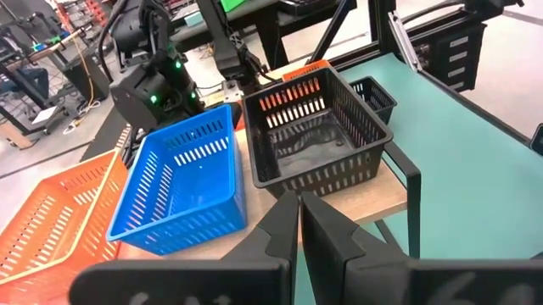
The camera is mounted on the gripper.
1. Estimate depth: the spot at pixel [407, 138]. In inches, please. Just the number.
18.4
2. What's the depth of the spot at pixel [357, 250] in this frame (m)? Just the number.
0.062
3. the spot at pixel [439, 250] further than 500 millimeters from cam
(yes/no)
No
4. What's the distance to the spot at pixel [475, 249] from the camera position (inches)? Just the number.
12.2
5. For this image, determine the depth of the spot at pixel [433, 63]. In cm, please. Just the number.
71.1
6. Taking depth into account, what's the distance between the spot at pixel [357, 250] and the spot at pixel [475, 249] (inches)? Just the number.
13.3
